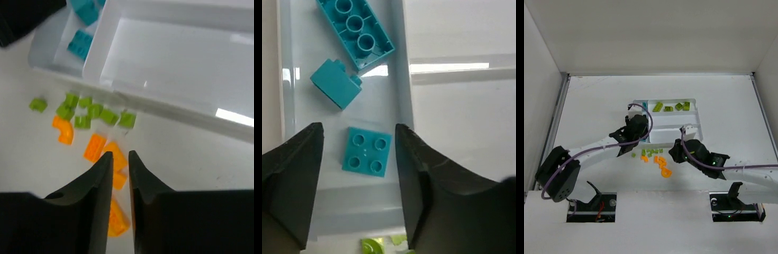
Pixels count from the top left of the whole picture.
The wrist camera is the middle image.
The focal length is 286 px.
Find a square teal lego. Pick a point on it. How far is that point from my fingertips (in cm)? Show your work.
Where the fingertips would meet: at (362, 130), depth ≈ 14.9 cm
Square teal lego: at (368, 152), depth ≈ 20.4 cm
Forward = object depth - fingertip depth = 20.4 - 14.9 = 5.5 cm
Right of the fingertips ≈ 0.2 cm
Down from the fingertips ≈ 2.2 cm
Distance = sqrt(forward^2 + right^2 + down^2) = sqrt(5.5^2 + 0.2^2 + 2.2^2) = 5.9 cm
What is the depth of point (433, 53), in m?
0.233
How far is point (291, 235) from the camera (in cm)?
9.4
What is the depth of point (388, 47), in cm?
21.0
